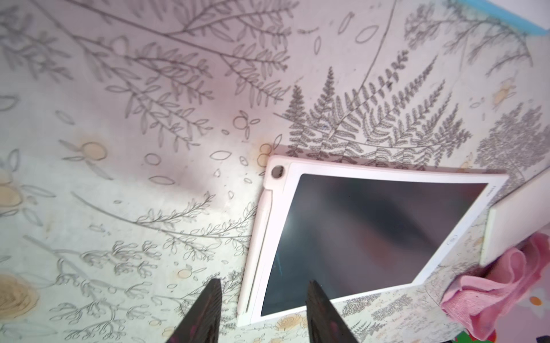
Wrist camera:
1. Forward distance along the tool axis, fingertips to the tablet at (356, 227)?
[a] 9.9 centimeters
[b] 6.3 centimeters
[b] 6.3 centimeters
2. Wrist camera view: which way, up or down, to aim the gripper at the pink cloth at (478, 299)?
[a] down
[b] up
[a] down
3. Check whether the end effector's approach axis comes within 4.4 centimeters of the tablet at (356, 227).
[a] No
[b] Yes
[a] No
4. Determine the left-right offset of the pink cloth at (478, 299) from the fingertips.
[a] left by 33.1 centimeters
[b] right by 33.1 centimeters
[b] right by 33.1 centimeters
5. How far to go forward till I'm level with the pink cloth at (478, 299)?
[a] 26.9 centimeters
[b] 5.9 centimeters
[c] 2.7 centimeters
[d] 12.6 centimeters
[d] 12.6 centimeters
